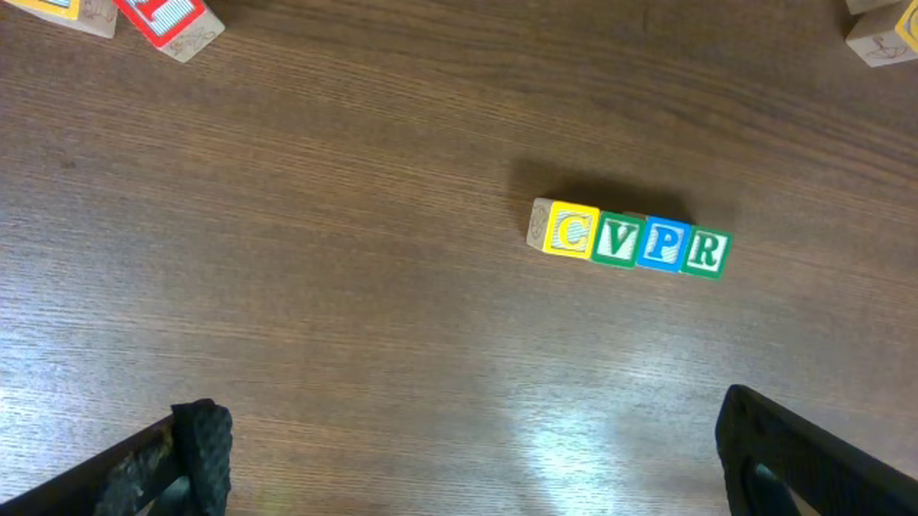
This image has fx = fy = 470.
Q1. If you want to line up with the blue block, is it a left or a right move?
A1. right

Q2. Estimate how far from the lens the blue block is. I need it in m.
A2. 0.276

